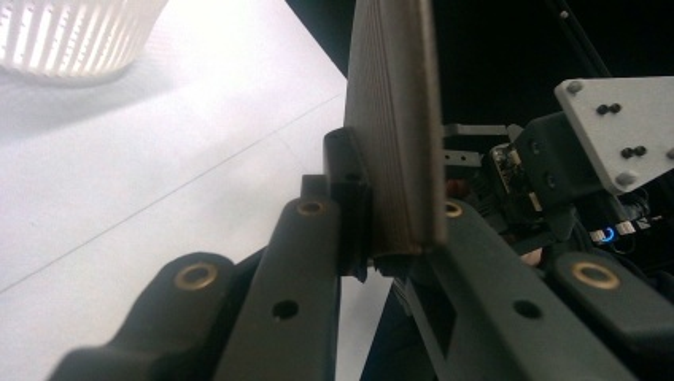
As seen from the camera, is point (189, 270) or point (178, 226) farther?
point (178, 226)

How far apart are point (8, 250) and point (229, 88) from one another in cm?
22.1

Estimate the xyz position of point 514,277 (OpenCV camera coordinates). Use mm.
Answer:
(32, 15, 61)

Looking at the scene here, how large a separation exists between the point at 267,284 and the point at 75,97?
235 mm

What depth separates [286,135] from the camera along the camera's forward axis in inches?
14.30

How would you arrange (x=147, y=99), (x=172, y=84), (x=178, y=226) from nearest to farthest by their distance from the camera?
(x=178, y=226) < (x=147, y=99) < (x=172, y=84)

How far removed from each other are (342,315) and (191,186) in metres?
0.161

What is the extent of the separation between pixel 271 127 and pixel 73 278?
8.61 inches

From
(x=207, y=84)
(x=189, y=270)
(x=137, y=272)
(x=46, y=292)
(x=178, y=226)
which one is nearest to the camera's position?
(x=189, y=270)

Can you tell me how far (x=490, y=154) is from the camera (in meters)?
0.207

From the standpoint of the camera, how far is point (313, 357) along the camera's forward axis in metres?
0.047

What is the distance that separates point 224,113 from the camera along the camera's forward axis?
31.3 centimetres

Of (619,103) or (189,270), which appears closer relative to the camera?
(189,270)

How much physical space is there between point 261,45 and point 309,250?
1.330 ft

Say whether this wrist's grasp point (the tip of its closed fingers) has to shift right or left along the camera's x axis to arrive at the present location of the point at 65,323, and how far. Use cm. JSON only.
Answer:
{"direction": "left", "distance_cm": 13.3}

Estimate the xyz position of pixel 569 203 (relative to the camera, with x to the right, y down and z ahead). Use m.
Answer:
(0.124, 0.007, 0.182)

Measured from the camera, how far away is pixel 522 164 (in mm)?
202

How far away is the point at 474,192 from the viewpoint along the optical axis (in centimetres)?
21.7

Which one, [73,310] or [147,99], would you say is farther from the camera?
[147,99]

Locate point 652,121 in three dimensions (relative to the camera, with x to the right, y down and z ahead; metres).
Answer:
(0.153, -0.034, 0.166)

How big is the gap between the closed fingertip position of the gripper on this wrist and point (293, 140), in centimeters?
26.9

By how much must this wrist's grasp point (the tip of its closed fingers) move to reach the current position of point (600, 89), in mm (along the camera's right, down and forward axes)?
(126, -46, 63)

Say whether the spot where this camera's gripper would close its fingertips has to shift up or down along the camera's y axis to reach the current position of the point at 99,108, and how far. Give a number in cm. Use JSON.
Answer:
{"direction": "up", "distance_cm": 5.0}

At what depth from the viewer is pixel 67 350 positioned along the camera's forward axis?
0.158 meters

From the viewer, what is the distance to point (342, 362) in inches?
10.58

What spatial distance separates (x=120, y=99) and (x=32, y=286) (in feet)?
0.451

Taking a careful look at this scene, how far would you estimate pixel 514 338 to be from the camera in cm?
4.9
